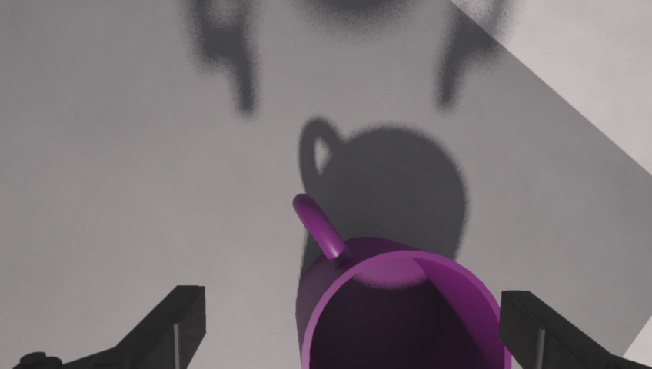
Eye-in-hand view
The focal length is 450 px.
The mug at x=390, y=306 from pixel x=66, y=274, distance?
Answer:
Close to 186 millimetres.
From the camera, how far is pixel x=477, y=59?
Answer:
Close to 281 millimetres.
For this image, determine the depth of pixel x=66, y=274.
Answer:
Maybe 251 millimetres.
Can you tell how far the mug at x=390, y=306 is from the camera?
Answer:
Maybe 263 millimetres.
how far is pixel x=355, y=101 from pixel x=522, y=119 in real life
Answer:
Around 107 millimetres, point to point.
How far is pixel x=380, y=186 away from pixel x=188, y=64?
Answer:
roughly 136 millimetres
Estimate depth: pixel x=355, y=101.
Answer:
Its depth is about 272 millimetres.
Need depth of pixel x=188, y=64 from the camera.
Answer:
It's roughly 264 millimetres from the lens.
